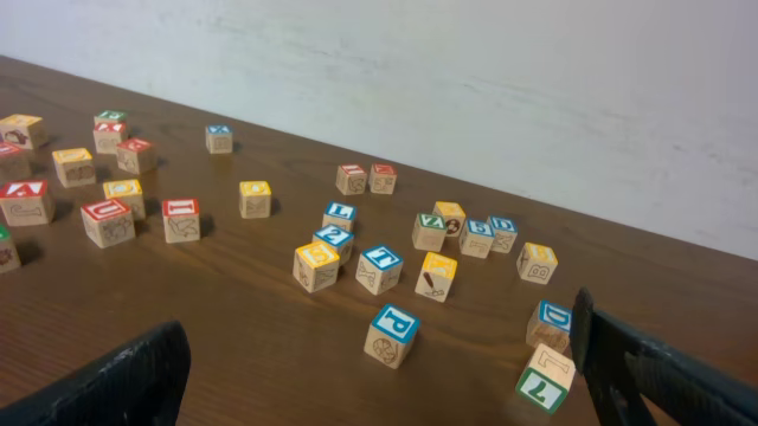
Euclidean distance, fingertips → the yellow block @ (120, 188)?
~373 mm
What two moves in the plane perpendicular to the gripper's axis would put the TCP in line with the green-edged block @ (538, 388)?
120 mm right, 167 mm down
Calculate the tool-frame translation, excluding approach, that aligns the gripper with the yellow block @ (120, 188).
249 mm left, 62 mm down
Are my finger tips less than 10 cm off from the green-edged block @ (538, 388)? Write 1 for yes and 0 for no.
0
